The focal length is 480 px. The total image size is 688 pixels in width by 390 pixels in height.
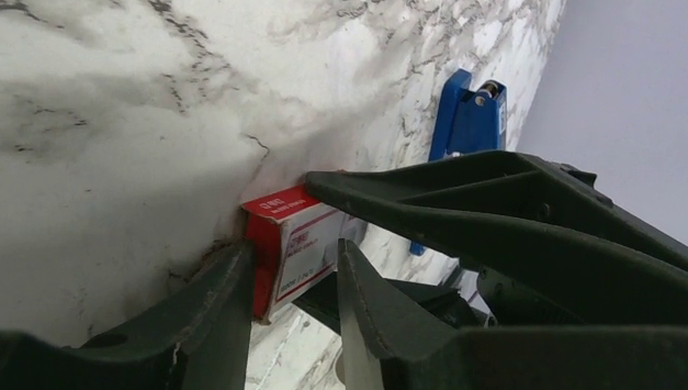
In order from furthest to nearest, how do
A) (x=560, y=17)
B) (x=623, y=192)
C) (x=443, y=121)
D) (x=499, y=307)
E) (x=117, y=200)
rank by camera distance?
(x=623, y=192)
(x=560, y=17)
(x=443, y=121)
(x=499, y=307)
(x=117, y=200)

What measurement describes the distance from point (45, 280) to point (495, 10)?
1.096 feet

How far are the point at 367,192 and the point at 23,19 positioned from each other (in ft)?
0.36

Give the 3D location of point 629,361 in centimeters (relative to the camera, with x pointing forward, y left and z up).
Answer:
(3.5, -2.0, -1.2)

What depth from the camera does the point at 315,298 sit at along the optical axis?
0.17 metres

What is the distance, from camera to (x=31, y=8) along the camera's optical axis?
73 mm

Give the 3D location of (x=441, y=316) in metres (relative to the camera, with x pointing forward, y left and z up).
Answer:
(0.182, -0.036, -0.046)

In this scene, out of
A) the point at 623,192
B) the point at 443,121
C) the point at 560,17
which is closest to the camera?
the point at 443,121

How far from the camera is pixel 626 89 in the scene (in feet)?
2.37

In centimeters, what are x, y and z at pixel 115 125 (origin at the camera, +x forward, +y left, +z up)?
(9.5, 4.7, 1.4)

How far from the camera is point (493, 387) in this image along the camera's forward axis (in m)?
0.03

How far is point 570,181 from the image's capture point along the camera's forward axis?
15.7 cm

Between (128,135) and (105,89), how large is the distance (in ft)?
0.04

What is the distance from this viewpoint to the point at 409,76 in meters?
0.24

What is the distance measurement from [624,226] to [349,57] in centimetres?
10.3

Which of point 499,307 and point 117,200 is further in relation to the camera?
point 499,307

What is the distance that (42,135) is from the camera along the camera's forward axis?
8.2 centimetres

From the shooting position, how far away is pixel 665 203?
74.3 centimetres

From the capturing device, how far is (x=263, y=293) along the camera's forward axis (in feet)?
0.51

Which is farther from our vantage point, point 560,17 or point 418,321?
point 560,17

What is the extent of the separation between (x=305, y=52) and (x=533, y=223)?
3.27 inches

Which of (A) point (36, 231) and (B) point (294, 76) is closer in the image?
(A) point (36, 231)

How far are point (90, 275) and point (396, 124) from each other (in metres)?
0.17
